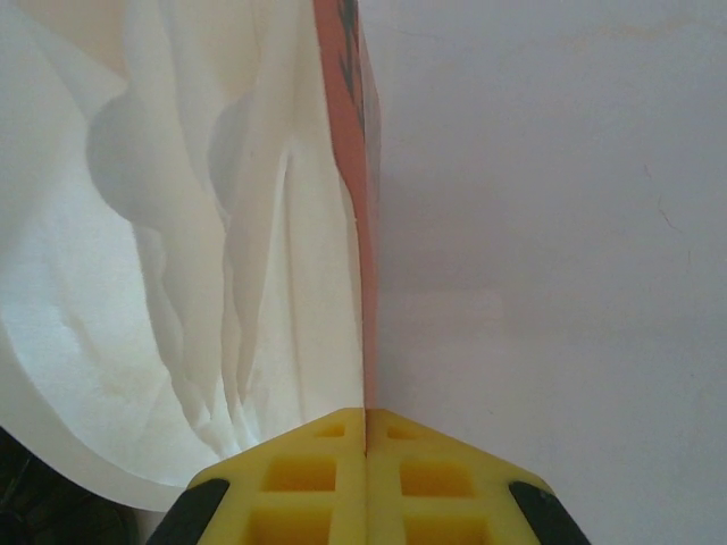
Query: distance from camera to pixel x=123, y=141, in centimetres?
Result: Approximately 20.5 centimetres
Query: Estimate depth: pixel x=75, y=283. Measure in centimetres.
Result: Approximately 19.1 centimetres
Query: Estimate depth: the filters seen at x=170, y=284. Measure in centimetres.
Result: Approximately 18.8 centimetres
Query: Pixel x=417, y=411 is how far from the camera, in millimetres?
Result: Approximately 171 millimetres
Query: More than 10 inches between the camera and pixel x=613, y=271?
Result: No
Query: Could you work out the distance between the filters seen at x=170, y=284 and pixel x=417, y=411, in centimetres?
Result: Approximately 11.4 centimetres
